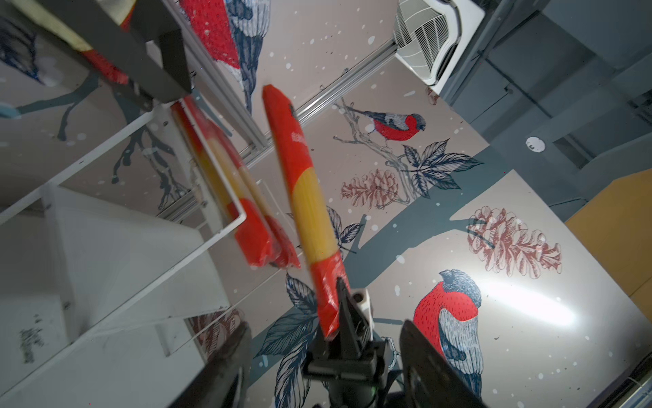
**Can you tell if pixel x=477, y=390 is more than 30 cm away from the camera?**
Yes

**Which one is closer to the lens, pixel x=374, y=65 or pixel x=133, y=279, in this image?**
Pixel x=133, y=279

**From the camera's point of view, is pixel x=478, y=137 or pixel x=134, y=274 farther away?**
Pixel x=478, y=137

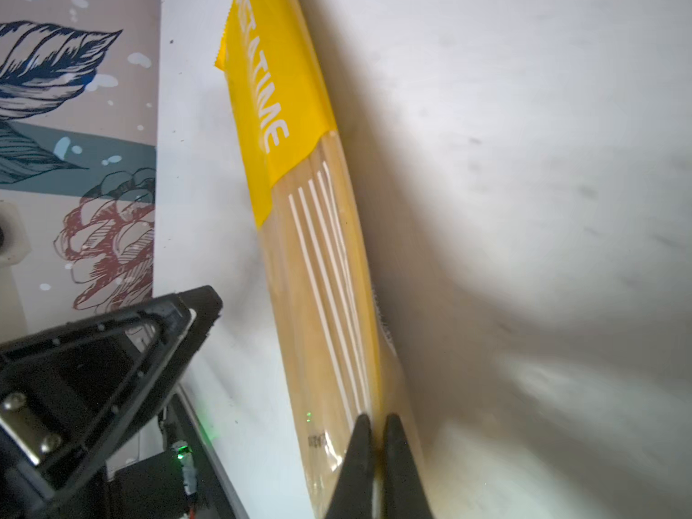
**Can you tell if pixel x=376, y=507 is more than 15 cm away from the camera?**
No

**Which one is closer to the lens, pixel x=371, y=117 or pixel x=567, y=129, in this image?**
Pixel x=567, y=129

**From the camera's point of view, is pixel x=448, y=232 or pixel x=48, y=139 farther away?**
Pixel x=48, y=139

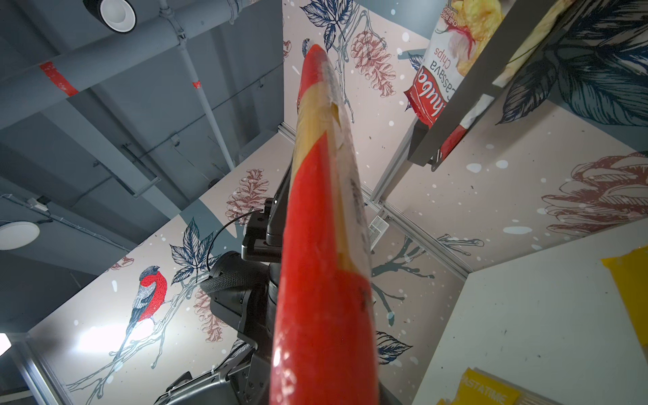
**Can you tell if pixel x=576, y=336 is more than 16 cm away from the camera?**
Yes

**Which one is closer to the lens, pixel x=87, y=340 or pixel x=579, y=45, in this image?**
Pixel x=579, y=45

**From the camera's point of view, is pixel x=409, y=336 or pixel x=199, y=387 farther away?**
Pixel x=409, y=336

